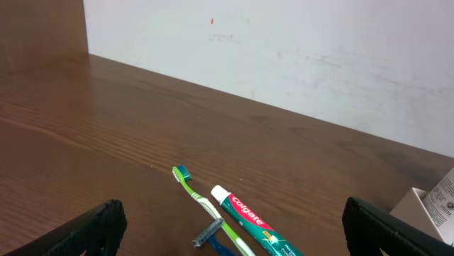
Would the green toothbrush at pixel (180, 171) remain out ahead of the end effector after it moves 400 mm forward? True or false? false
How far are the tips of the gripper jaws from the toothpaste tube at pixel (235, 207)? Answer in a sentence. It's 199 mm.
Operator check: the green toothbrush at pixel (180, 171) left or right of TCP? Tell me briefly. Easy: left.
